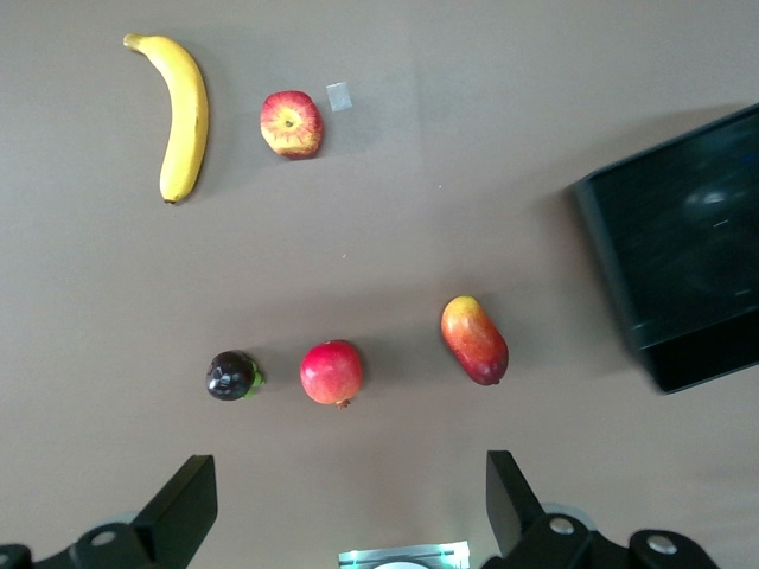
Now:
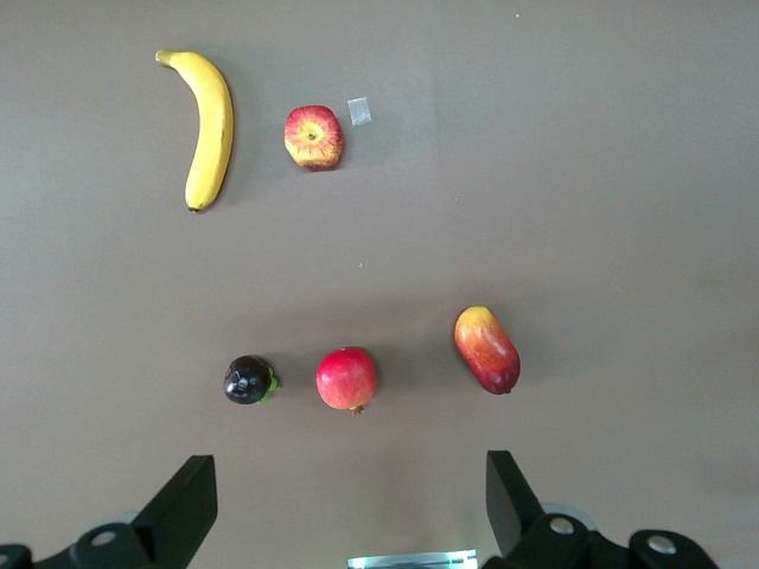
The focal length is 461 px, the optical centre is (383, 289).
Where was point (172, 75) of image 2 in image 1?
[142, 60]
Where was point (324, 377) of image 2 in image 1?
[308, 372]
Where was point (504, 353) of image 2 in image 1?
[492, 344]
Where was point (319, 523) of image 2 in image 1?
[308, 518]
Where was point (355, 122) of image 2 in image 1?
[335, 108]
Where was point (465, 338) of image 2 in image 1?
[452, 329]
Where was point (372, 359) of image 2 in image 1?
[358, 352]
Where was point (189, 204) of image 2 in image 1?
[164, 196]
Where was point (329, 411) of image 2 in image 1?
[314, 406]
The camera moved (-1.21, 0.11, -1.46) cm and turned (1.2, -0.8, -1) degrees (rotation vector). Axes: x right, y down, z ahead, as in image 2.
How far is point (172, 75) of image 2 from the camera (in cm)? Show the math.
In image 1: (142, 60)
Lens distortion: small
Without the rotation = (142, 60) rotated by (-1.2, 0.8, 1) degrees = (156, 69)
Disparity in x = 156 - 172 = -16 px
Pixels from centre = 156 - 383 = -227 px
Depth = (focal length * move right - pixels from centre * move ahead) / disparity = (461 * (-1.21) - (-227) * (-1.46)) / (-16) = (-557.81 - 331.42) / (-16) = -889.23 / (-16) = 55.6 cm
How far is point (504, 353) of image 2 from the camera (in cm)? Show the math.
In image 1: (492, 344)
Lens distortion: small
Without the rotation = (492, 344) rotated by (-1.2, 0.8, 1) degrees = (498, 356)
Disparity in x = 498 - 504 = -6 px, too small to triangulate
Estimated depth: about 56.4 cm
